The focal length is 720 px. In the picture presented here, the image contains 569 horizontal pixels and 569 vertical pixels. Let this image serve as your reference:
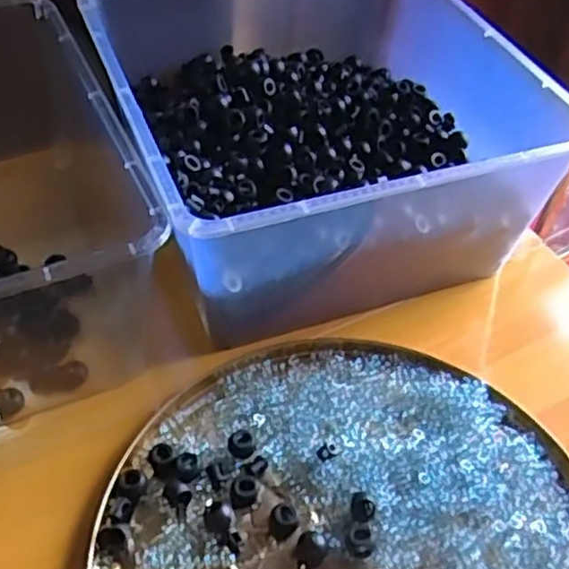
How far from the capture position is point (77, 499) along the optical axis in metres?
0.447

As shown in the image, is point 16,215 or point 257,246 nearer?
point 257,246

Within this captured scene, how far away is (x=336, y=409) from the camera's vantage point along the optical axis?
0.471m

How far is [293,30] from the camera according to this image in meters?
0.716

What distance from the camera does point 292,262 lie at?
1.542ft

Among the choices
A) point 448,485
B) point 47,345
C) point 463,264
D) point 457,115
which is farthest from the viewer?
point 457,115

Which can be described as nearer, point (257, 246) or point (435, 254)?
point (257, 246)

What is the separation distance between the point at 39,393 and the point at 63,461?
4.8cm

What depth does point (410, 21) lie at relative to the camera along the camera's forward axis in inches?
25.70

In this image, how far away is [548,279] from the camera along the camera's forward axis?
0.596 meters

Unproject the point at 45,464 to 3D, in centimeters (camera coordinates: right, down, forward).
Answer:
(-15.2, 11.4, 45.6)

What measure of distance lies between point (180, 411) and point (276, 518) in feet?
0.326

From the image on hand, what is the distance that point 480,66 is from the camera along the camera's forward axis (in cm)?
57.9

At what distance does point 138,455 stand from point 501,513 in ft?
0.731

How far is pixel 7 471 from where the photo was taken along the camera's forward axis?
0.450 m

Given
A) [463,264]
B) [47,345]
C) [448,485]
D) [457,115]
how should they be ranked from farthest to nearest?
[457,115], [463,264], [47,345], [448,485]

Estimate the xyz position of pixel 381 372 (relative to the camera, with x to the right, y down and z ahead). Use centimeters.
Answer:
(6.7, 6.1, 49.6)

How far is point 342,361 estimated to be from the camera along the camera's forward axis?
503 mm

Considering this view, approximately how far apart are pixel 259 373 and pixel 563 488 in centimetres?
20.8

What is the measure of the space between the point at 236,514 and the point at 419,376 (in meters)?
0.157

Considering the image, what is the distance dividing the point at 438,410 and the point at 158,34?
38.5 cm

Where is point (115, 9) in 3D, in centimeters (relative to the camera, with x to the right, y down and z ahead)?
(-13.8, -22.3, 58.5)

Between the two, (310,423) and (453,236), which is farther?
(453,236)
